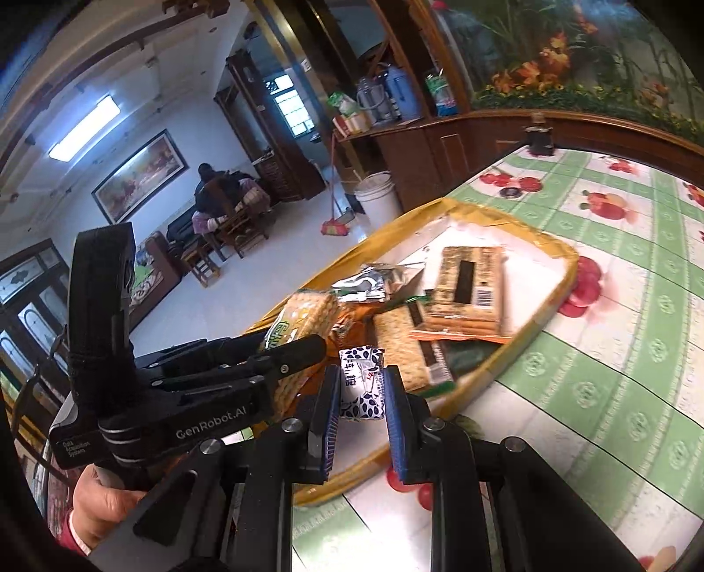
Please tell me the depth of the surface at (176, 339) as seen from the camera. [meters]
2.29
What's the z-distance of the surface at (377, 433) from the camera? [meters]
0.18
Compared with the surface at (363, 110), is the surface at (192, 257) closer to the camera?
no
